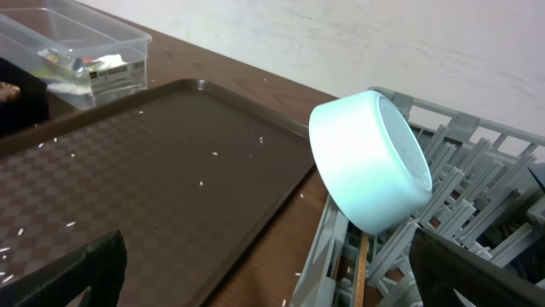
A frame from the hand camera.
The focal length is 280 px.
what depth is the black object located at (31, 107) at I'd say 0.364 m.
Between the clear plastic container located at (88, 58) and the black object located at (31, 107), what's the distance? Approximately 0.102 m.
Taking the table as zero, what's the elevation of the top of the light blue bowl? It reaches 0.165 m.
